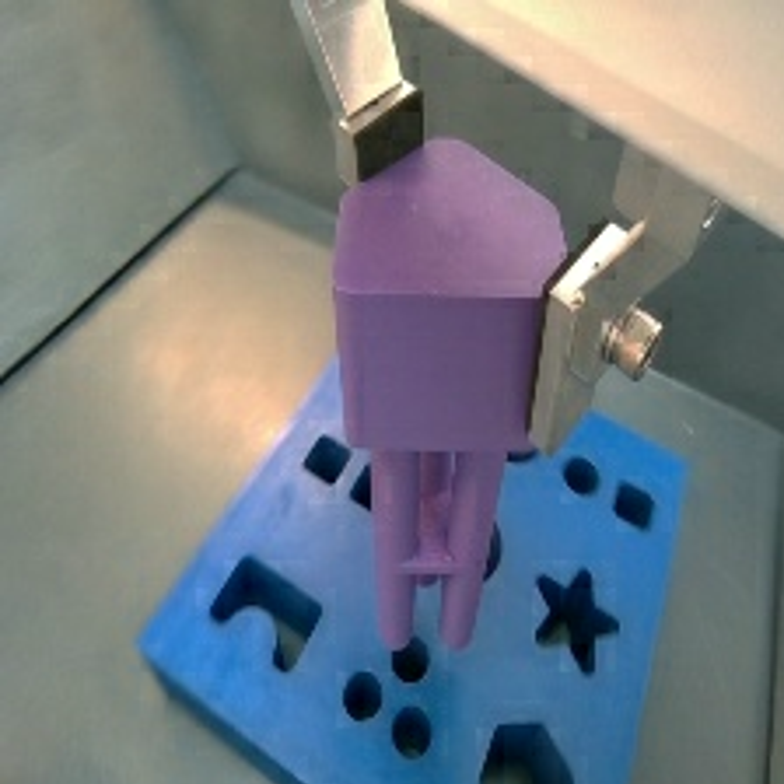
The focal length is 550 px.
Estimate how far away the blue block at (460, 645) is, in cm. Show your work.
Actual span ≈ 23.9 cm
Opposite edges: (173, 588), (646, 682)
Span in pixels = √((646 - 173)² + (682 - 588)²) = 482 px
Depth = focal length · actual span / span in pixels = 550 · 23.9 / 482 = 27.3 cm
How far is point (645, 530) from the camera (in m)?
0.320
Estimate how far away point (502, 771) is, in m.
0.288
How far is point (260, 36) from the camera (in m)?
0.467
